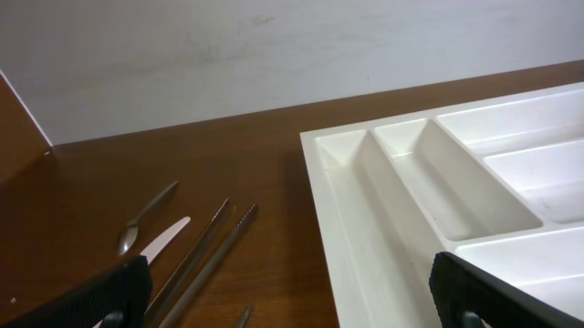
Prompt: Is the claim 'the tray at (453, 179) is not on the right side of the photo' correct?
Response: no

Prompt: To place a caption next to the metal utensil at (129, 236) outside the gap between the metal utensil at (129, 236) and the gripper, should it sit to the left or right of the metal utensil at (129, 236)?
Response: left

